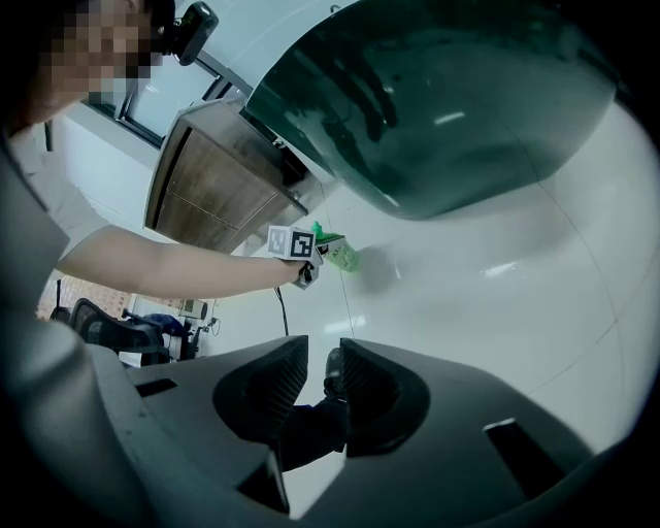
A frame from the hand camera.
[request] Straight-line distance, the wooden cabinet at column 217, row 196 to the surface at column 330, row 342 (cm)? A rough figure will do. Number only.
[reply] 81
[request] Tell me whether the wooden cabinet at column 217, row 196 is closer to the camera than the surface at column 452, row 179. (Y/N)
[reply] N
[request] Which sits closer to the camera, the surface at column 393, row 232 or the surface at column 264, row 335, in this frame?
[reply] surface at column 393, row 232
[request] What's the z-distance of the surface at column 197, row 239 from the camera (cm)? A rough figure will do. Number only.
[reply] 82
